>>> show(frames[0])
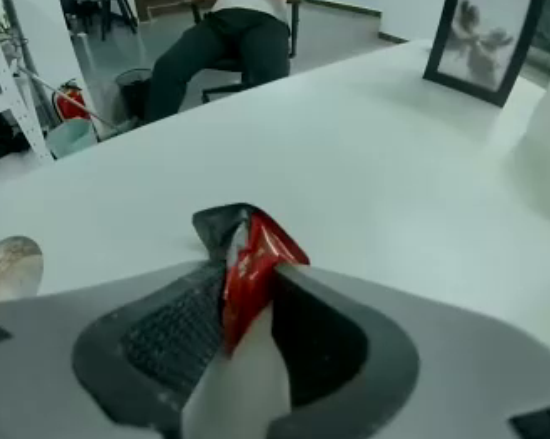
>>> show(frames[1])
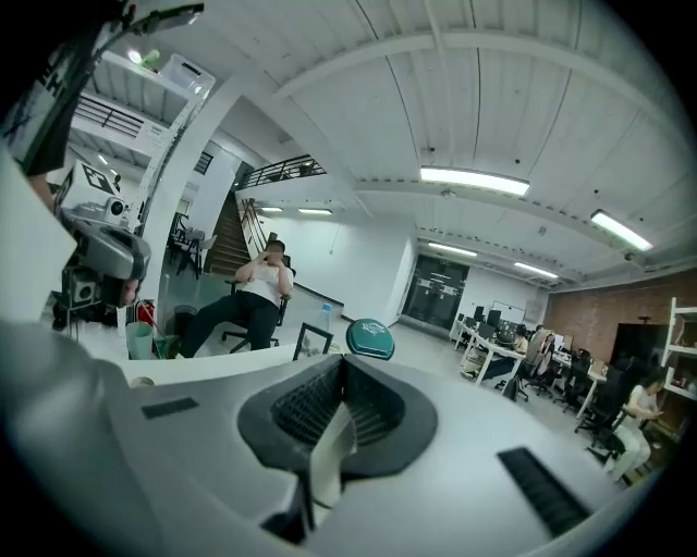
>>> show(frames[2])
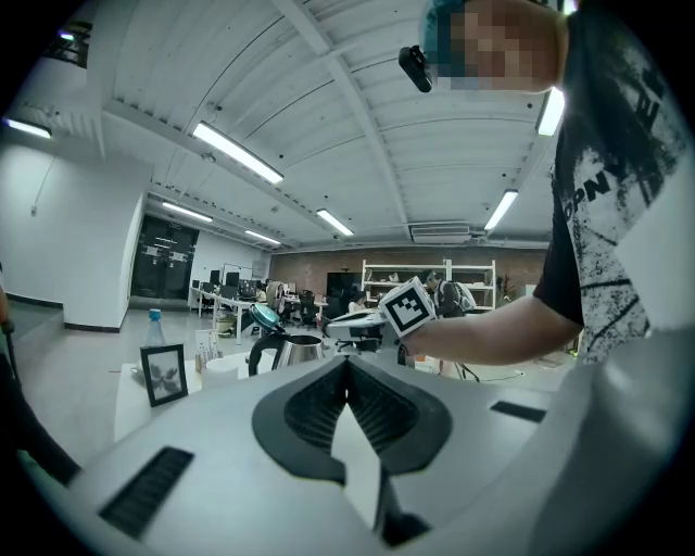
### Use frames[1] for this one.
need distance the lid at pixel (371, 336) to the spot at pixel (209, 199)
399.0 centimetres

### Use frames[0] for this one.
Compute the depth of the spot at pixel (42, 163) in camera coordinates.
It's about 74.6 centimetres away.

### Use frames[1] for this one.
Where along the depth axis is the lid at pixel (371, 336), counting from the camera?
Roughly 26.7 centimetres.

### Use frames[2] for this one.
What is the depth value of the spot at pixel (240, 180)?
239.9 centimetres from the camera.

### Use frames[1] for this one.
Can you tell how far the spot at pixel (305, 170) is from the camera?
Estimated at 390.6 centimetres.

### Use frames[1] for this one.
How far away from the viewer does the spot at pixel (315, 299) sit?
449.1 centimetres from the camera.

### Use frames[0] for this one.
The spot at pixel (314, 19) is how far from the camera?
Looks like 291.7 centimetres.

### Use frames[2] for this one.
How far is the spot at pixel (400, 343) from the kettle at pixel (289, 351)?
I'd say 24.6 centimetres.

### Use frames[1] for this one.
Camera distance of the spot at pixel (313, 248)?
Approximately 480.0 centimetres.

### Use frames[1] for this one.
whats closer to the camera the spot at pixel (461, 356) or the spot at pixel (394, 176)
Going with the spot at pixel (394, 176).

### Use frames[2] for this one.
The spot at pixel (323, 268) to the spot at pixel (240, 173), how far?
I'd say 329.6 centimetres.

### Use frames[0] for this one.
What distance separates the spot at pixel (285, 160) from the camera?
I'd say 17.3 centimetres.

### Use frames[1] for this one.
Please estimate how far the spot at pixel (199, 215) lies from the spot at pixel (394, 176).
The distance is about 385.6 centimetres.

